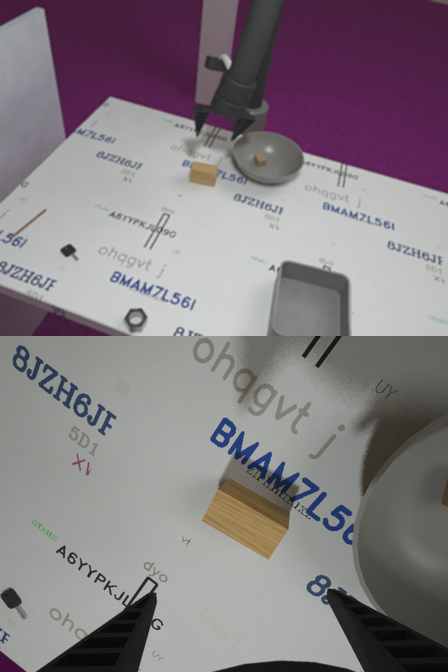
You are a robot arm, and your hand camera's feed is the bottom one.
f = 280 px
1. How far from the camera would you say the block near (247, 518) is?
A. 37.6 cm
B. 20.1 cm
B. 20.1 cm
2. Measured from the camera, is the point at (287, 425) farther than the key near (12, 601)?
A. Yes
B. No
B. No
3. Which one's nearer, the point at (113, 432) or the point at (412, 370)?
A. the point at (412, 370)
B. the point at (113, 432)
A. the point at (412, 370)
4. 26 cm: is the point at (438, 379) farther than that from the camera?
A. No
B. Yes
A. No
5. Work out how far the block near (247, 518) is from the point at (412, 370).
A. 14.5 cm
B. 40.3 cm
C. 8.7 cm
D. 24.1 cm
A. 14.5 cm
6. I'm wondering how far the point at (381, 367) is from the key near (12, 601).
A. 80.1 cm
B. 43.9 cm
B. 43.9 cm
7. Find the distance between the point at (199, 566) and the camera.
A. 26.6 cm
B. 15.2 cm
A. 26.6 cm
